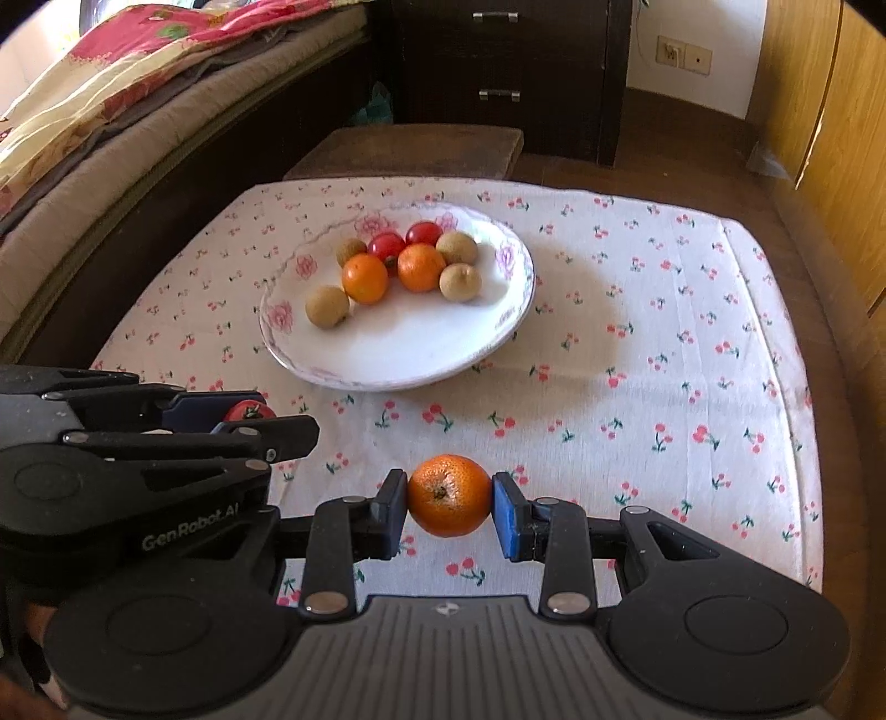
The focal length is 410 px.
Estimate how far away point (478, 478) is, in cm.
14.0
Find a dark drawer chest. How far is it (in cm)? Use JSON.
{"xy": [542, 68], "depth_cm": 68.2}
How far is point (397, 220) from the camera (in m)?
0.321
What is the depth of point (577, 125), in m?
0.778
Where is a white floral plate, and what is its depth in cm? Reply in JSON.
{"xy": [407, 341], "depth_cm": 26.8}
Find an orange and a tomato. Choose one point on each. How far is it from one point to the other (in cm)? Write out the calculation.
Orange: at (447, 490), depth ≈ 13.7 cm
Tomato: at (426, 231), depth ≈ 29.6 cm
Difference in the image plane ≈ 15.3 cm
Depth difference = 29.6 - 13.7 = 15.9 cm
Total distance = sqrt(difference in the image plane^2 + depth difference^2) = sqrt(15.3^2 + 15.9^2) = 22.1 cm
